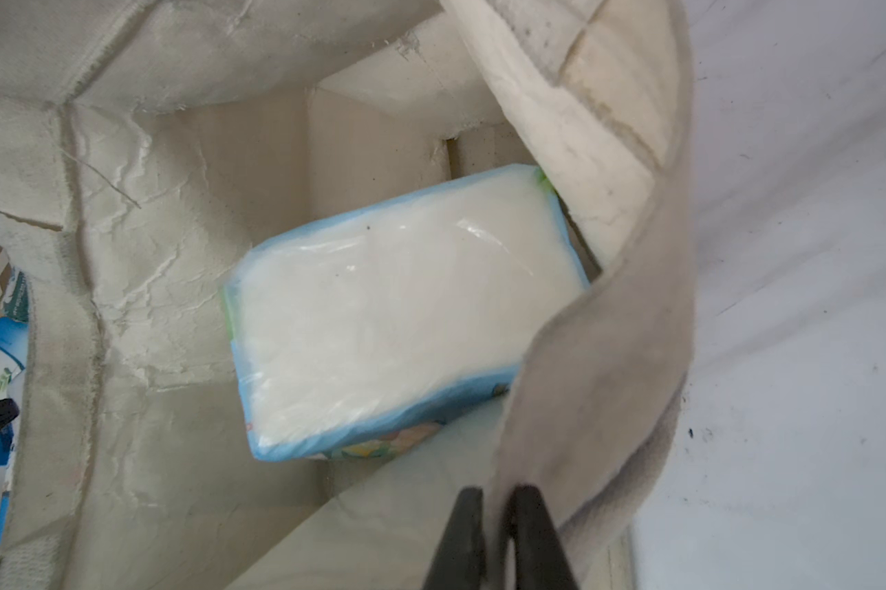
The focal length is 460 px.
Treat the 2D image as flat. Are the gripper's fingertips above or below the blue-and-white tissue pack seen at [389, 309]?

Below

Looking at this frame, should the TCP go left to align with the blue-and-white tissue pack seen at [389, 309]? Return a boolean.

True

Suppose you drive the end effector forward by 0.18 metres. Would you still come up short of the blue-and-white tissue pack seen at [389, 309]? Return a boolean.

False

